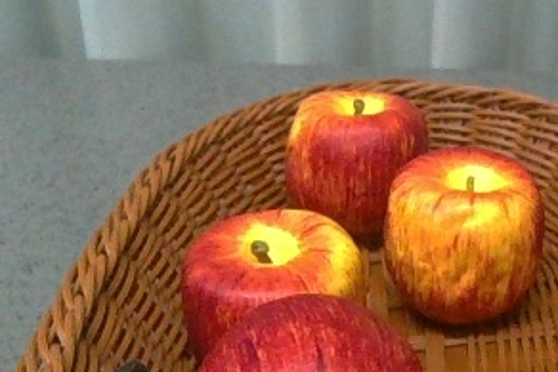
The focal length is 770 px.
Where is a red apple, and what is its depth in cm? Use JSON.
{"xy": [258, 256], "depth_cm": 26.9}
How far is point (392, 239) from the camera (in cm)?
32.0
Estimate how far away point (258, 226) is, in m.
0.28
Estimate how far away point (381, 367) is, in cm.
21.4
